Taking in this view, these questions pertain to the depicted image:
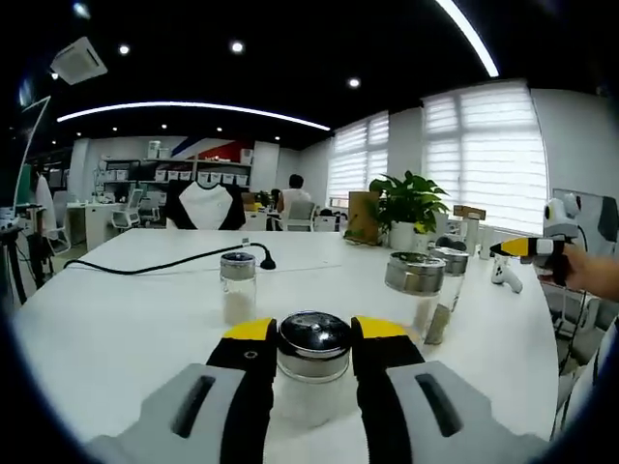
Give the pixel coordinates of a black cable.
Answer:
(164,267)

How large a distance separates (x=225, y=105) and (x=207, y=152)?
1.887m

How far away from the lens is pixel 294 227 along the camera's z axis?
271.7cm

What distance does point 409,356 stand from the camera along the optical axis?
62 millimetres

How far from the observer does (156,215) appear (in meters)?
3.032

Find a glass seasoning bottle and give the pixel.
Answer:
[313,360]

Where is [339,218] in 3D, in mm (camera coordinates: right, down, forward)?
(413, -189, 3533)

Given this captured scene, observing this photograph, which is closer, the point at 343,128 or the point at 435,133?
the point at 435,133

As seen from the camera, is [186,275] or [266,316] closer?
[266,316]

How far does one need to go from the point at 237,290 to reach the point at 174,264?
0.732 feet

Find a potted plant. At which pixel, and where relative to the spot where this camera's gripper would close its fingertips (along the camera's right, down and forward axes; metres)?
(410,204), offset (0.406, -0.159, 0.677)

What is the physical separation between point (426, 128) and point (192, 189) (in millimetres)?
2817

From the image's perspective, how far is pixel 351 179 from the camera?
12.199ft

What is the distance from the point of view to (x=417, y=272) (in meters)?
0.141

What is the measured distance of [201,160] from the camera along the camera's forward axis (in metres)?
4.042

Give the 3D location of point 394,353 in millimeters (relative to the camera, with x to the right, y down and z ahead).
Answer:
(31, 49, 66)

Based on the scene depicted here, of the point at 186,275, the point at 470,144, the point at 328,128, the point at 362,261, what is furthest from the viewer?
the point at 328,128

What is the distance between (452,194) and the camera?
79.47 inches

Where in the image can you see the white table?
(126, 319)

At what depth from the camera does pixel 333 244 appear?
880 millimetres

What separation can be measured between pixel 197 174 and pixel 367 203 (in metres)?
4.518
